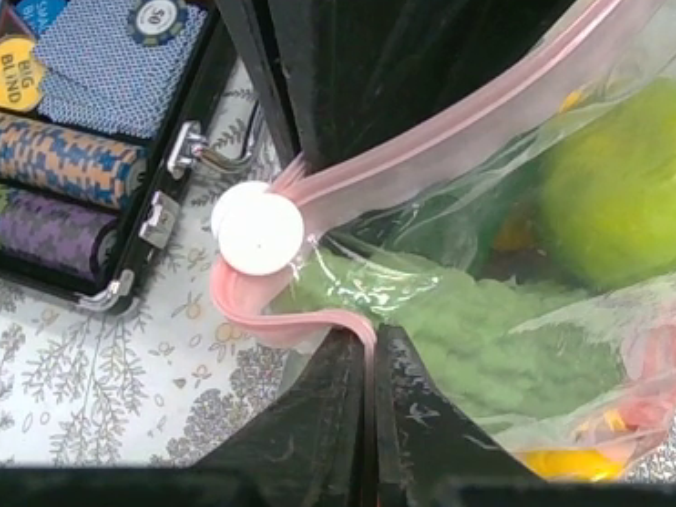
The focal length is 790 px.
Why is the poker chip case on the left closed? The case on the left is actually open, with its chips and cards showing.
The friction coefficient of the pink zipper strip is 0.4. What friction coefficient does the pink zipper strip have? 0.4
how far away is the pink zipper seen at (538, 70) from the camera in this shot I'd say 13.2 cm.
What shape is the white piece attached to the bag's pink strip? Round, like a disc.
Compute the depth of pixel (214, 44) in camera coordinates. Looks like 46.7 cm.
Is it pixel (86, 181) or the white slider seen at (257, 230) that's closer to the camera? The white slider seen at (257, 230) is in front.
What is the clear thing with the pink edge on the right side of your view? It is a transparent zip bag with colourful items inside.
